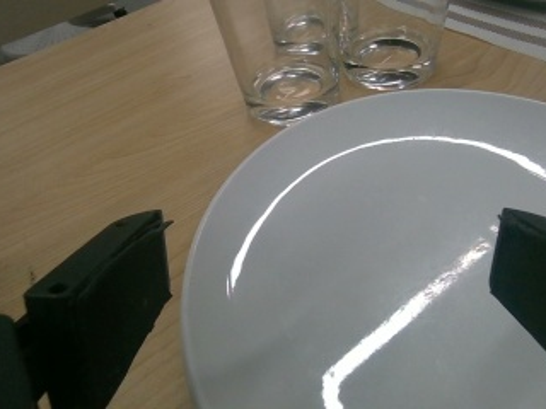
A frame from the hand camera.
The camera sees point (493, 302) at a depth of 134 mm.
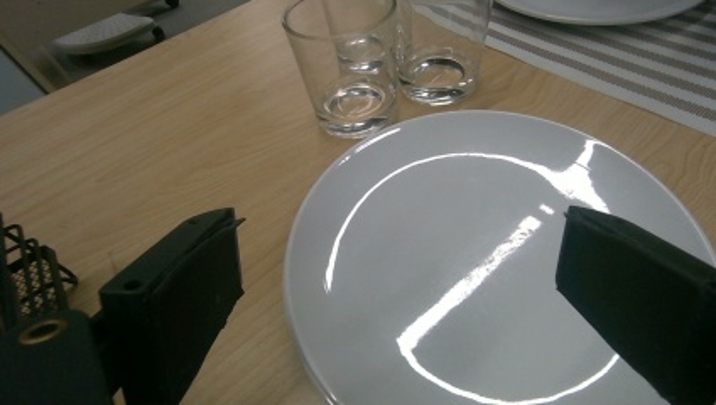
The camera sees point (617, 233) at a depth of 77 mm.
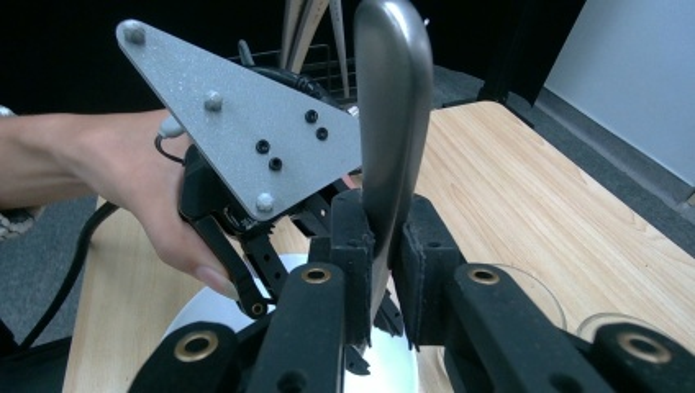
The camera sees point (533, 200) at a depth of 430 mm.
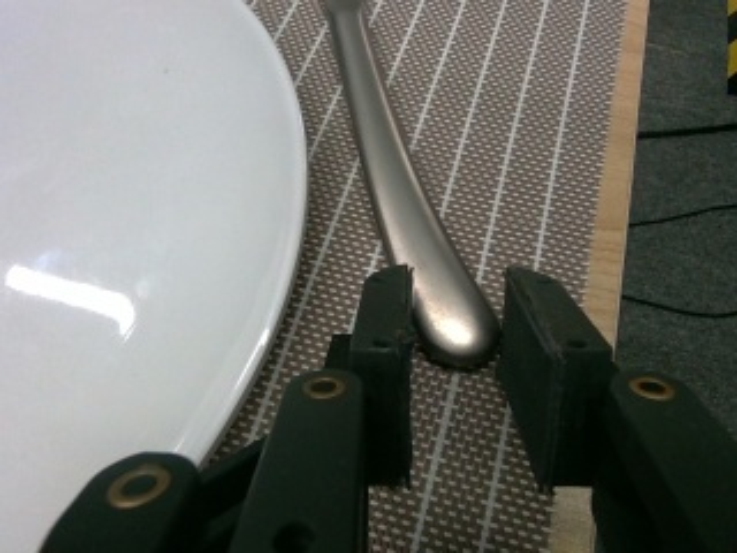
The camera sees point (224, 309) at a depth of 108 mm.
